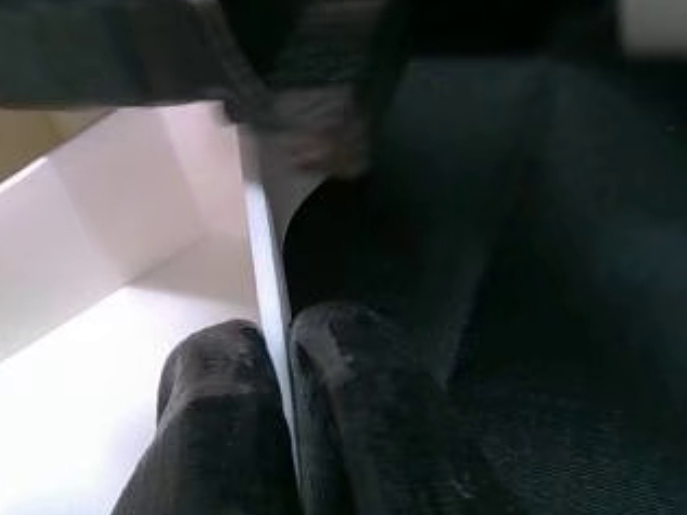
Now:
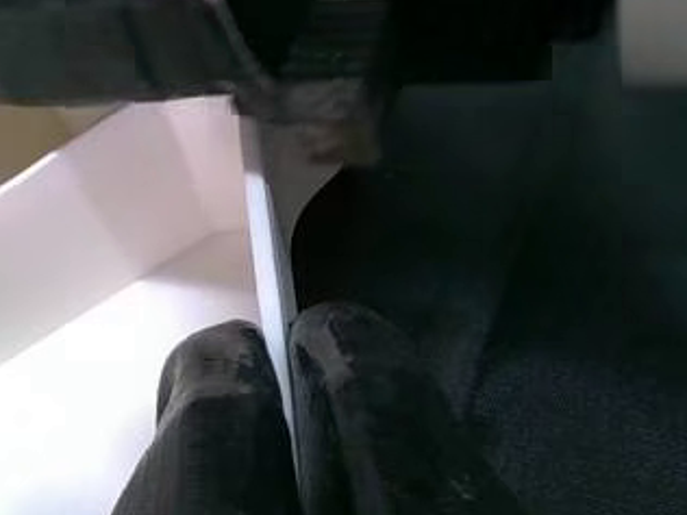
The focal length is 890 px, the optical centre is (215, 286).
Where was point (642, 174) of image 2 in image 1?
[631, 182]
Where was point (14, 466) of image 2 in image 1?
[11, 464]
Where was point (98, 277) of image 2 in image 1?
[97, 277]
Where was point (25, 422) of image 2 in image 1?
[22, 421]
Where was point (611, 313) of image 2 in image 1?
[601, 317]
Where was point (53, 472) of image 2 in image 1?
[51, 470]
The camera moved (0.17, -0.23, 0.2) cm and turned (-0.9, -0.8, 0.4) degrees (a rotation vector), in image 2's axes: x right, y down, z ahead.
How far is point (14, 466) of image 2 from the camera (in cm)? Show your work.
In image 1: (11, 464)
Lens distortion: small
Without the rotation = (11, 464) rotated by (0.9, 0.8, -0.4) degrees = (26, 450)
Disparity in y = 450 - 466 = -16 px
Pixels from centre = 450 - 286 = 164 px
Depth = (focal length × move down - pixels from centre × move ahead) / disparity = (890 × (-0.23) - 164 × 0.2) / (-16) = (-204.7 - 32.8) / (-16) = -237.5 / (-16) = 14.8 cm
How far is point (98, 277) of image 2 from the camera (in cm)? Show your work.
In image 1: (97, 277)
Lens distortion: small
Without the rotation = (97, 277) rotated by (0.9, 0.8, -0.4) degrees = (109, 264)
Disparity in y = 264 - 277 = -13 px
Pixels from centre = 264 - 286 = -22 px
Depth = (focal length × move down - pixels from centre × move ahead) / disparity = (890 × (-0.23) - (-22) × 0.2) / (-13) = (-204.7 - (-4.4)) / (-13) = -200.3 / (-13) = 15.4 cm
